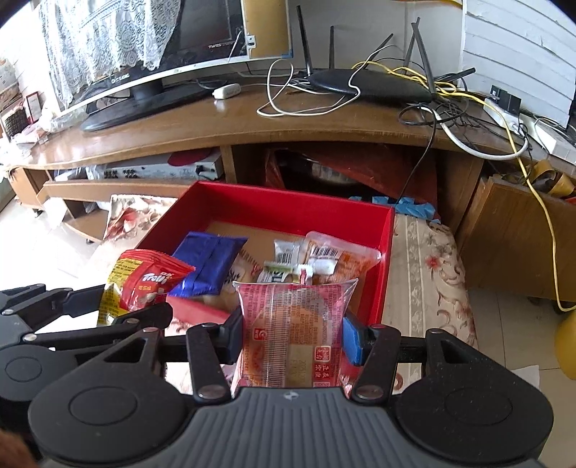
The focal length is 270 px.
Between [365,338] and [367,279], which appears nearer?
[365,338]

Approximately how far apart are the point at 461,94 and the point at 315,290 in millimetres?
461

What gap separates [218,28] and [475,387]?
628 millimetres

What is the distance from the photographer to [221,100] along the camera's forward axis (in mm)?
481

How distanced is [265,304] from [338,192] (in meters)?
0.376

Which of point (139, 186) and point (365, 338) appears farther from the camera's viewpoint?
point (139, 186)

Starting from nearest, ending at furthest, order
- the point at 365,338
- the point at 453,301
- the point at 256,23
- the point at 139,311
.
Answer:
the point at 365,338, the point at 139,311, the point at 453,301, the point at 256,23

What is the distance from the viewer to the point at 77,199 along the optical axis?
0.542 m

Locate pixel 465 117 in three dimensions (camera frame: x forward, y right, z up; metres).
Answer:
(0.371, 0.320, 0.244)

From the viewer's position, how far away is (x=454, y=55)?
43.9cm

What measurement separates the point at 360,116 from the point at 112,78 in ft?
2.156

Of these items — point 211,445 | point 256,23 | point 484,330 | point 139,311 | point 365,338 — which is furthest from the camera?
point 484,330

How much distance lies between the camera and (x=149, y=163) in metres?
0.460

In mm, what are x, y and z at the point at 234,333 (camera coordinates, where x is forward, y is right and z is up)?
(106, -23, -34)

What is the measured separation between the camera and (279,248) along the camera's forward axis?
337 mm

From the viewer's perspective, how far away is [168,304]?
168 millimetres

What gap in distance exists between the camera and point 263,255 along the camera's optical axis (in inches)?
14.10

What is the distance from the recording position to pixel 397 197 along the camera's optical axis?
42.8 cm

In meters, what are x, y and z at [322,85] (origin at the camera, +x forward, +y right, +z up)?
(0.426, 0.058, 0.303)

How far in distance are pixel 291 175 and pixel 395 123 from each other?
0.684 feet

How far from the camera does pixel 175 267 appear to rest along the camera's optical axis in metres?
0.180

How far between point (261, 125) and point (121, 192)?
12.92 inches

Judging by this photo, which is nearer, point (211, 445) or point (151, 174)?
point (211, 445)
